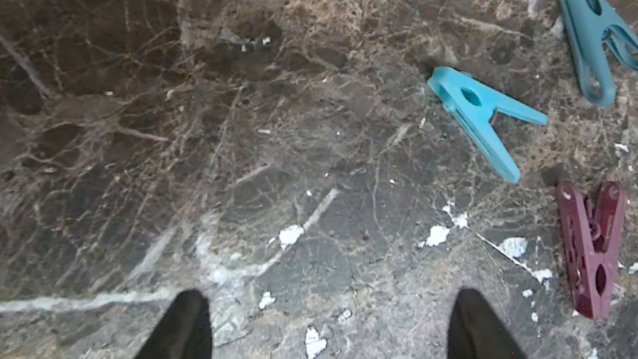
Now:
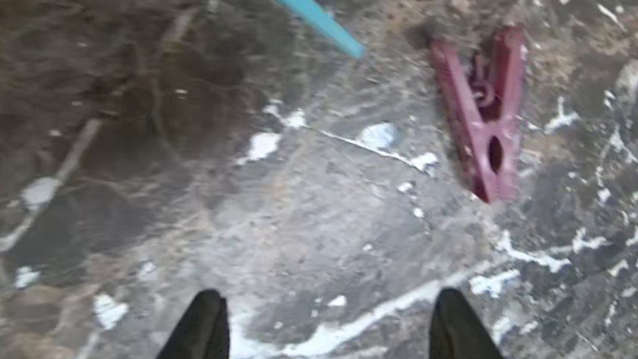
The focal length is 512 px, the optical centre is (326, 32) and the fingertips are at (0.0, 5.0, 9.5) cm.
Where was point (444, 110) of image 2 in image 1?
[561, 237]
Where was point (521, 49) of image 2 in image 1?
[624, 201]
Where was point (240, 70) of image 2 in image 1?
[431, 174]
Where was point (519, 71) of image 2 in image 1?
[621, 218]
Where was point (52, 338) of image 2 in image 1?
[272, 356]
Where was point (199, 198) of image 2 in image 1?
[389, 267]
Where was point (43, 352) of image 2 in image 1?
out of view
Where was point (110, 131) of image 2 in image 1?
[343, 200]
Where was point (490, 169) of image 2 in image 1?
[596, 292]
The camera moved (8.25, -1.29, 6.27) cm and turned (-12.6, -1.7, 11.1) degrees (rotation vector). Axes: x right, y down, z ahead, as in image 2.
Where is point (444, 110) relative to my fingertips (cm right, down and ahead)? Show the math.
In image 1: (561, 237)
Lens distortion: small
Without the rotation = (561, 237) rotated by (12.6, 1.7, -11.1) degrees = (590, 70)
Shift in x = 590 - 444 = 146 px
Pixels from centre = 590 - 326 = 264 px
Depth = (focal length * move right - pixels from centre * move ahead) / shift = (512 * 8.25 - 264 * 6.27) / 146 = (4224 - 1655.28) / 146 = 2568.72 / 146 = 17.6 cm
Right of the camera ≈ 4.1 cm
Down from the camera ≈ 2.5 cm
From the fingertips = (right, down, depth) - fingertips = (4.1, 2.5, 17.6) - (0.0, 5.0, 9.5) = (4.1, -2.5, 8.1) cm
Between the fingers? no
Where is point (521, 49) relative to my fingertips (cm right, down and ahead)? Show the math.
In image 1: (624, 201)
Lens distortion: small
Without the rotation = (624, 201) rotated by (12.6, 1.7, -11.1) degrees = (650, 26)
Shift in x = 650 - 521 = 129 px
Pixels from centre = 650 - 326 = 324 px
Depth = (focal length * move right - pixels from centre * move ahead) / shift = (512 * 8.25 - 324 * 6.27) / 129 = (4224 - 2031.48) / 129 = 2192.52 / 129 = 17.0 cm
Right of the camera = (x - centre x) * depth / focal length = (521 - 326) * 17.0 / 512 = 6.5 cm
Down from the camera = (y - centre y) * depth / focal length = (49 - 32) * 17.0 / 512 = 0.6 cm
From the fingertips = (right, down, depth) - fingertips = (6.5, 0.6, 17.0) - (0.0, 5.0, 9.5) = (6.5, -4.4, 7.5) cm
Between the fingers? no
